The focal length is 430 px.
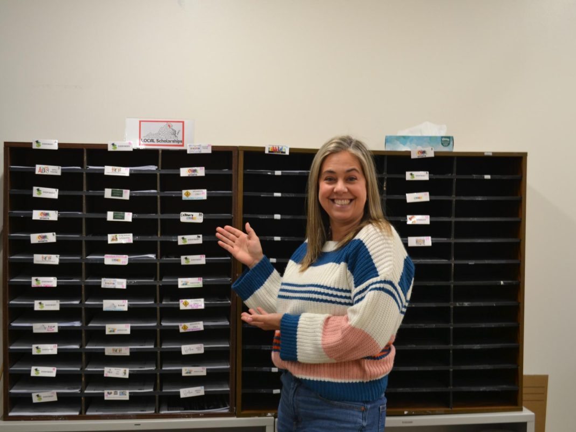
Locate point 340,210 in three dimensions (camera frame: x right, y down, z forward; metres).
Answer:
(0.16, -0.02, 1.33)

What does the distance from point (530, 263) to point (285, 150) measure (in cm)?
151

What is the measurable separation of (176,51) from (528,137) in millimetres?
1919

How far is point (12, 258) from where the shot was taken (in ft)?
6.06

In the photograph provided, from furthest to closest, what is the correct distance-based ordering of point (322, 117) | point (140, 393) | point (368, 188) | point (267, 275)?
point (322, 117) > point (140, 393) > point (267, 275) > point (368, 188)

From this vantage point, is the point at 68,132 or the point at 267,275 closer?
the point at 267,275

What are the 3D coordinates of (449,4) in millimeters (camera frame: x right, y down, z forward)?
(857, -1123, 2321)

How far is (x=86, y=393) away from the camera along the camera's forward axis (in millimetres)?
1873

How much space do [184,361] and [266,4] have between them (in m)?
1.82

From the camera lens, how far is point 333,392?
4.12 ft

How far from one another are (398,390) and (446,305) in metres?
0.45

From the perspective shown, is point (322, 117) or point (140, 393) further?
point (322, 117)

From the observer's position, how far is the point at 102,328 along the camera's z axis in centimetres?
188

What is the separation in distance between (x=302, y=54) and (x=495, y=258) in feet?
4.64

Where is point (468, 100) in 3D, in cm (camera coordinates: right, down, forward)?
(97, -62, 235)

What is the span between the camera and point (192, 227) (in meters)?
2.14

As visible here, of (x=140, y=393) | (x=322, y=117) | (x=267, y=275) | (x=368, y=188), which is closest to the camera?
(x=368, y=188)

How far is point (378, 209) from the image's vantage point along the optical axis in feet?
4.41

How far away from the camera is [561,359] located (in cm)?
242

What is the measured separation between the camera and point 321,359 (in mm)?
1244

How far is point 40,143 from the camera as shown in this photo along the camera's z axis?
1819mm

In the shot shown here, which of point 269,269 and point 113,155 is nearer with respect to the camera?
point 269,269

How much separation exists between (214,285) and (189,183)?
0.52m
